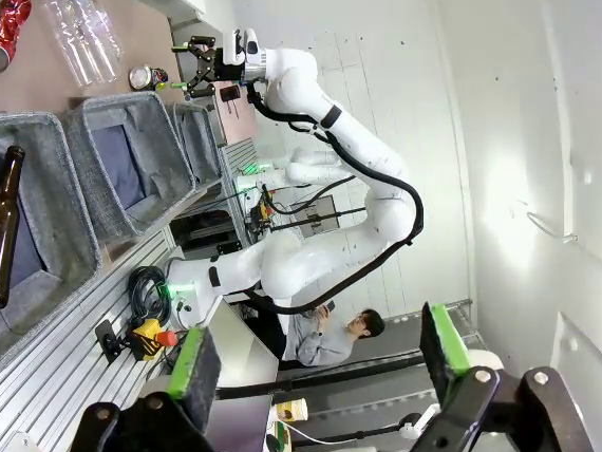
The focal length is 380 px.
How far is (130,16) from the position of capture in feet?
2.186

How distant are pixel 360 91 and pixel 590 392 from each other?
2876 mm

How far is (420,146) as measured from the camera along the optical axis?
301.7 cm

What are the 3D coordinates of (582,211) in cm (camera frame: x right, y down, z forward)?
(173.2, -8.7, 190.2)

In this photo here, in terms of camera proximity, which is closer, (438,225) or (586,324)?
(586,324)

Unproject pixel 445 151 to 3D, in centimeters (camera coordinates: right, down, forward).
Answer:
(121.9, -62.9, 303.9)

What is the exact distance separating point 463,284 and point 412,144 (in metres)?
1.493

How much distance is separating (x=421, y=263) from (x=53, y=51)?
3334mm

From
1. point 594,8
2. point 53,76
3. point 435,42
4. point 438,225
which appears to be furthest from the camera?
point 438,225

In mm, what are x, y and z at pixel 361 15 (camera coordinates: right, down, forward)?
(472, -1631, 2629)

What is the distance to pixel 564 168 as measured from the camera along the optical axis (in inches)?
78.05

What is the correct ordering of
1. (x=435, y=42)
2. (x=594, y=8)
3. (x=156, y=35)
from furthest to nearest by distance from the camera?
1. (x=435, y=42)
2. (x=594, y=8)
3. (x=156, y=35)

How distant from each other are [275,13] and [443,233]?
234.2 cm

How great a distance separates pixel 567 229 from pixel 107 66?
256.8cm

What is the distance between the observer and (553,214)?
2.171 meters

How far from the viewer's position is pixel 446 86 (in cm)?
286.0

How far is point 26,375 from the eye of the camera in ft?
1.020

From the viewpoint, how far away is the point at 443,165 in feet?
10.104

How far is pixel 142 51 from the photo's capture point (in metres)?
0.708

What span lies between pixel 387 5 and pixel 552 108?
4.903ft

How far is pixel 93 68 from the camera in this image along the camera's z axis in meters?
0.533

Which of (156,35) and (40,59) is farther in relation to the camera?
(156,35)

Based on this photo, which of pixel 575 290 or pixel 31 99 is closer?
pixel 31 99
